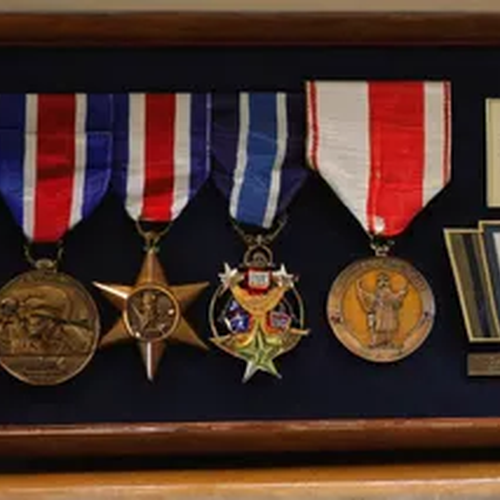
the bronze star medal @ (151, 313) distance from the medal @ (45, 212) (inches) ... 1.8
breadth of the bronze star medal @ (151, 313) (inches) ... 1.7
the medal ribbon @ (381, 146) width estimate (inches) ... 1.8
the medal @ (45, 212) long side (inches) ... 3.6
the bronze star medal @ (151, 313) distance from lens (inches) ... 23.9
